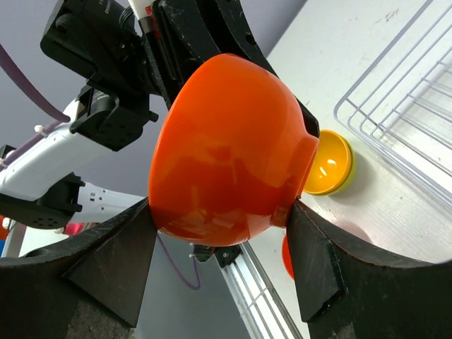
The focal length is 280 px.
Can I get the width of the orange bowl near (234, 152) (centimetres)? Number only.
7.0

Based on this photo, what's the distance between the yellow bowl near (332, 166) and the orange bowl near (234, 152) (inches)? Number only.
16.3

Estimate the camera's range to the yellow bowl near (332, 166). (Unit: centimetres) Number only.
49.0

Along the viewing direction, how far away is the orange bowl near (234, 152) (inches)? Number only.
4.5

